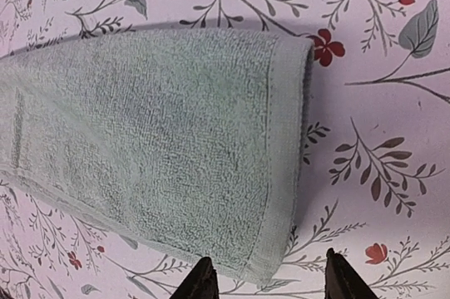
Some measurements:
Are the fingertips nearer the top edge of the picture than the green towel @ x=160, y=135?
no
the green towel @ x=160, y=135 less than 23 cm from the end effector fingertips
yes
